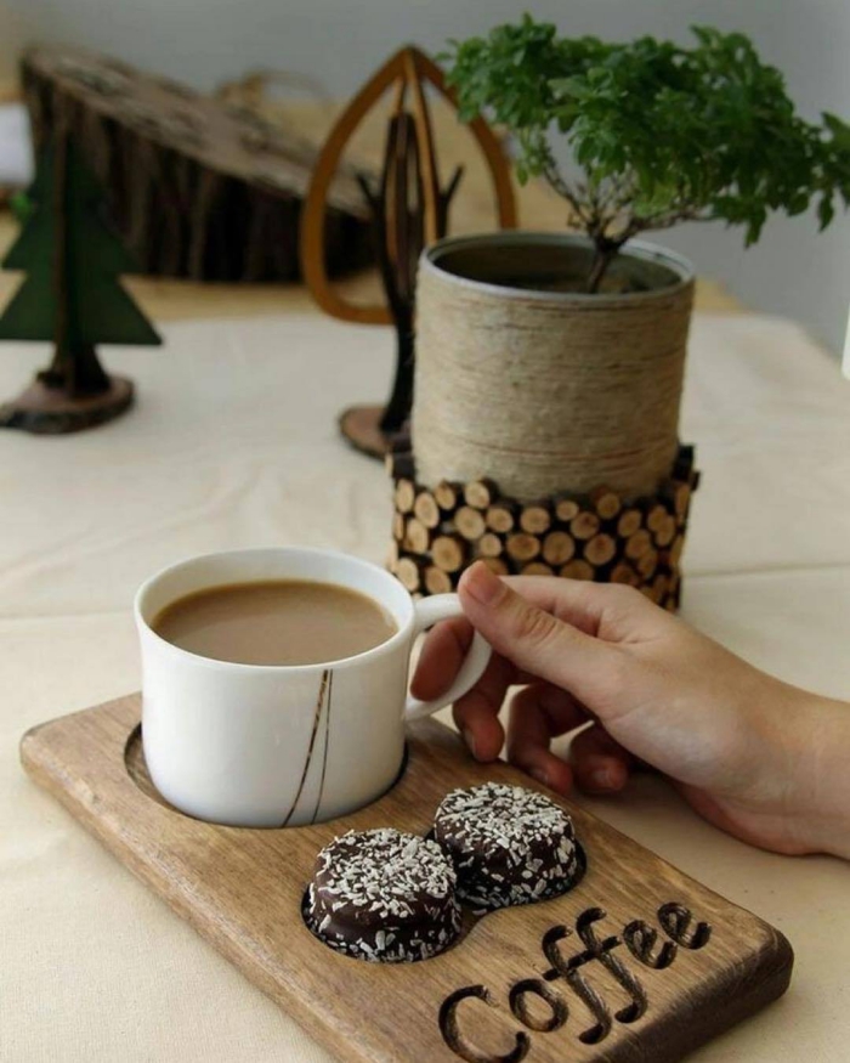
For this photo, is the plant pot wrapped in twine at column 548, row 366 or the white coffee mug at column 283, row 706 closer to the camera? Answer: the white coffee mug
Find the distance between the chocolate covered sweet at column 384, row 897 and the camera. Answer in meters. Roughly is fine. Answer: approximately 0.63 m
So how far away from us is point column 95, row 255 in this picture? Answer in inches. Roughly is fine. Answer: approximately 41 in
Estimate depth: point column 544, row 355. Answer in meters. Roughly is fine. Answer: approximately 0.80 m
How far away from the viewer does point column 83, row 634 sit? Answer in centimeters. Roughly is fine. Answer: approximately 84 cm
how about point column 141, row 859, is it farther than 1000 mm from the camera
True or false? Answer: false
